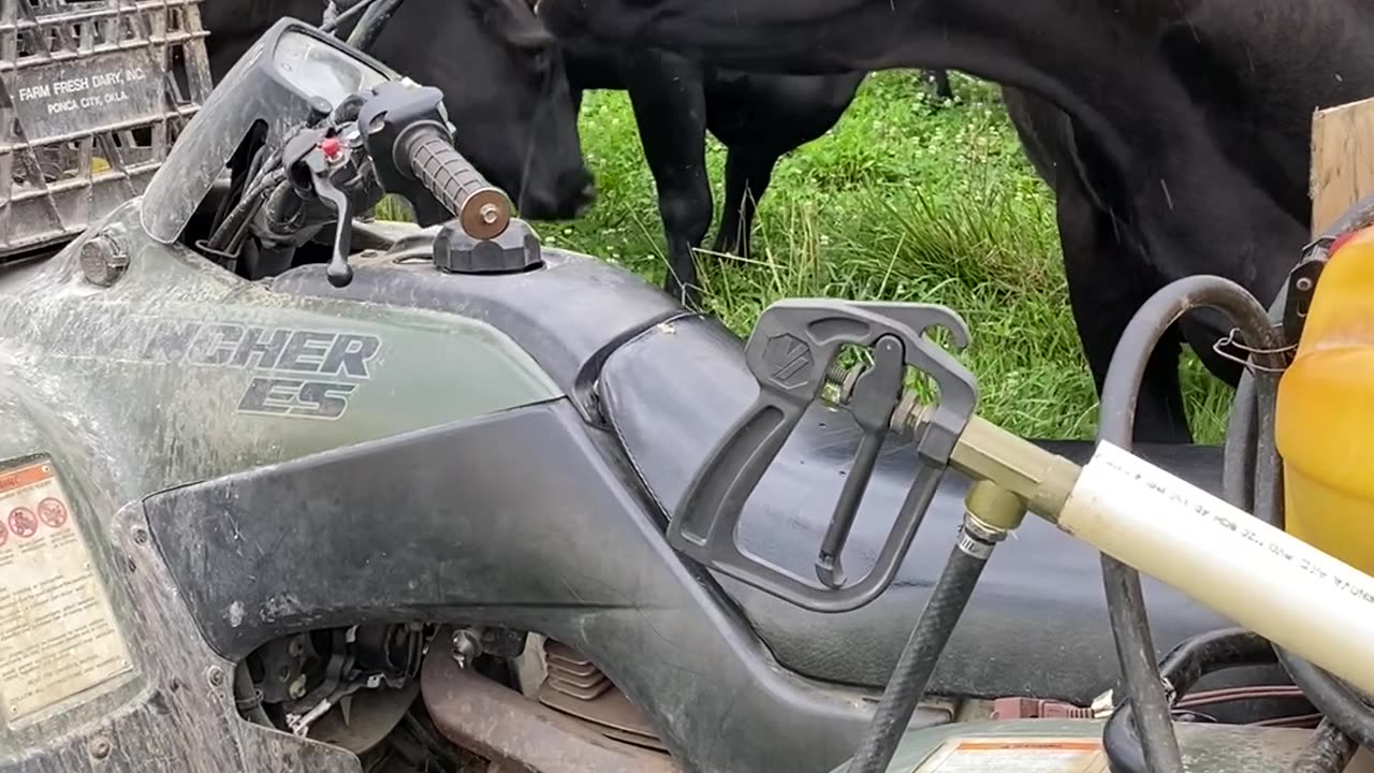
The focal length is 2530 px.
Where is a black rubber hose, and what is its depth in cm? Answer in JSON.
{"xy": [922, 654], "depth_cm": 151.3}
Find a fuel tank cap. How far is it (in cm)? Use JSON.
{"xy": [488, 250], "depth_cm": 196.0}
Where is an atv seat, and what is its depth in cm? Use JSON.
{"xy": [801, 494], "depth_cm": 182.1}
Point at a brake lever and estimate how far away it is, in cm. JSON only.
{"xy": [335, 202], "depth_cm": 193.6}
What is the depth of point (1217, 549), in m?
1.376
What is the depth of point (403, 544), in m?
1.877
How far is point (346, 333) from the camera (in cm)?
192.7
